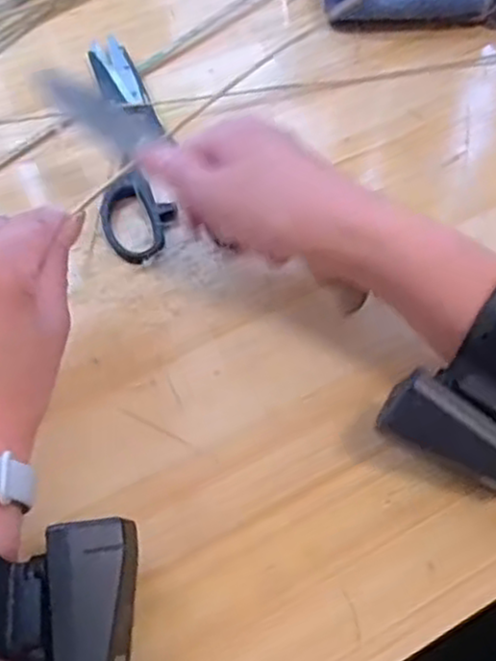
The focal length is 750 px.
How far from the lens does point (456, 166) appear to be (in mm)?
464

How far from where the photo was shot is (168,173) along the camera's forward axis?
0.385 meters

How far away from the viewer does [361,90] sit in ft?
1.662

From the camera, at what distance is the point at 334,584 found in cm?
33.1

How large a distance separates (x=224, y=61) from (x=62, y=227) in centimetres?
22.3

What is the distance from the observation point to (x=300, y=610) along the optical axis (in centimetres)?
32.8

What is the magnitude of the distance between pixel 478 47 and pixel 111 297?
1.052 feet

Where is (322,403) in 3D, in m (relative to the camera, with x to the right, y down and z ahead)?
(0.038, 0.037, 0.378)

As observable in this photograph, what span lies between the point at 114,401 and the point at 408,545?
0.530 feet

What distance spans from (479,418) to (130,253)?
0.218 meters

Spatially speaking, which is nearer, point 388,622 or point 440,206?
point 388,622

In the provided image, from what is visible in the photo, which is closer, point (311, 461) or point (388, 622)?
point (388, 622)

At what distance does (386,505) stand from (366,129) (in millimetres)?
255

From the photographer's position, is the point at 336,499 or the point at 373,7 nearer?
the point at 336,499

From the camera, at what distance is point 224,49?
0.539m

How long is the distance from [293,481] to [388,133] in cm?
24.5

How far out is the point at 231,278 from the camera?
0.422 m

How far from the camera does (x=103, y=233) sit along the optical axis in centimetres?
44.8

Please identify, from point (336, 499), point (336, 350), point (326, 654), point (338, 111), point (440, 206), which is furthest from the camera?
point (338, 111)

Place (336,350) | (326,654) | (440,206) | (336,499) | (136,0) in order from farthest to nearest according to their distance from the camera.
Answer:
(136,0) > (440,206) > (336,350) > (336,499) > (326,654)

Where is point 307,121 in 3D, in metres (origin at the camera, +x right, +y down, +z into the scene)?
(0.039, -0.137, 0.493)

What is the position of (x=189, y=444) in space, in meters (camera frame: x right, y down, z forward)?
(-0.029, 0.057, 0.376)

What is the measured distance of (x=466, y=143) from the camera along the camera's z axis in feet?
1.549
